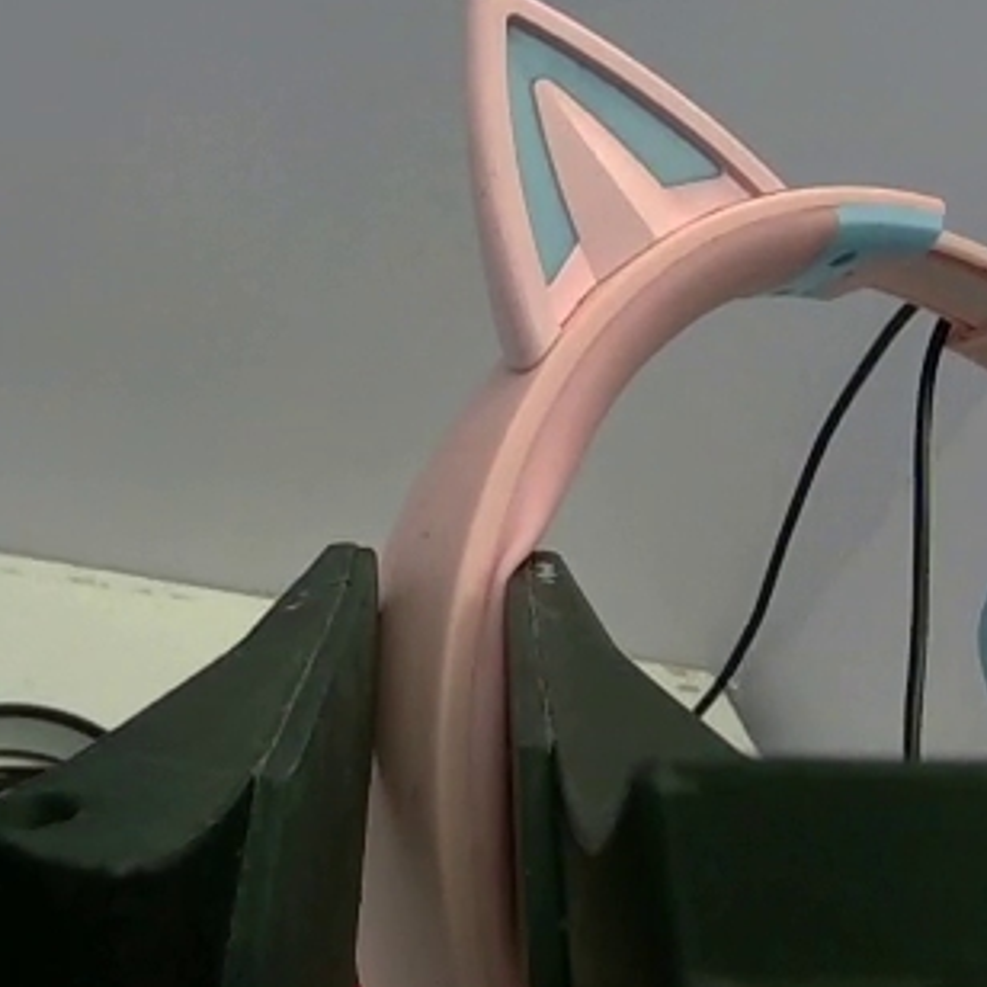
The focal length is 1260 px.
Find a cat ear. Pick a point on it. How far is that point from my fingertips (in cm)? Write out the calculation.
Where the fingertips would meet: pixel (439, 574), depth ≈ 14.9 cm
Cat ear: pixel (597, 161), depth ≈ 15.3 cm
Forward = object depth - fingertip depth = 15.3 - 14.9 = 0.4 cm
Right of the fingertips ≈ 1.9 cm
Down from the fingertips ≈ -5.0 cm
Total distance = √(forward² + right² + down²) = √(0.4² + 1.9² + (-5.0)²) = 5.4 cm
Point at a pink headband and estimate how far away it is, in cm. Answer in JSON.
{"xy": [632, 219], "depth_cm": 15.2}
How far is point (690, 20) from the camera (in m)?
0.737
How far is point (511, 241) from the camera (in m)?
0.144
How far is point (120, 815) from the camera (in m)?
0.072
